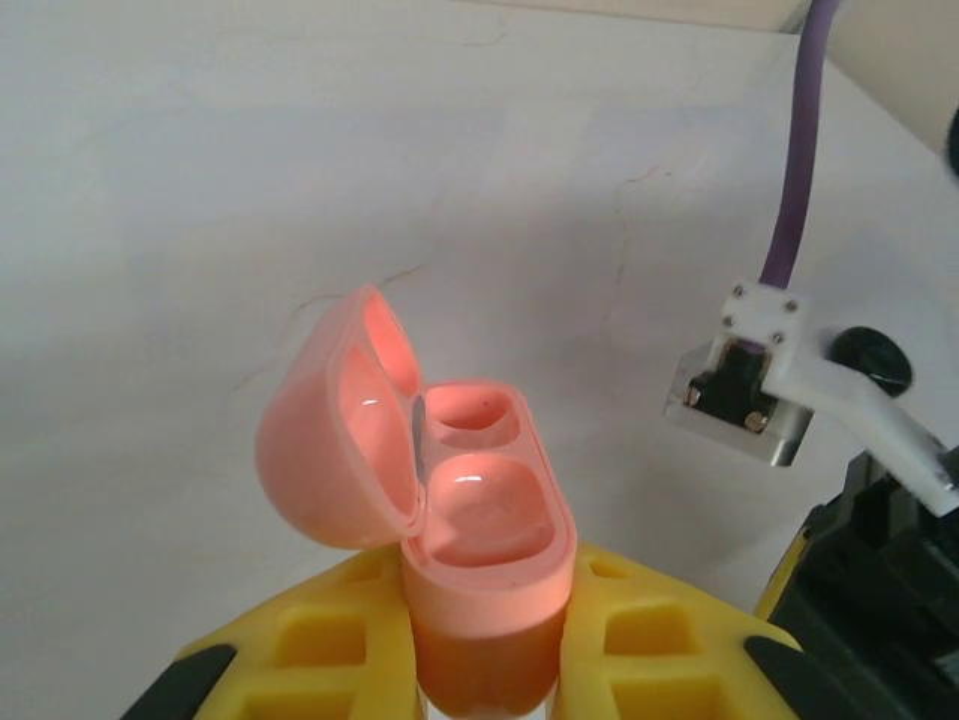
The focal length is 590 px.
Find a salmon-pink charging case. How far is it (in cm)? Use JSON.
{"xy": [474, 569], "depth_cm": 6.7}
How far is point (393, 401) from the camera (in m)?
0.086
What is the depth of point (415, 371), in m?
0.105
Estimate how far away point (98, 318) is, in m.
0.236
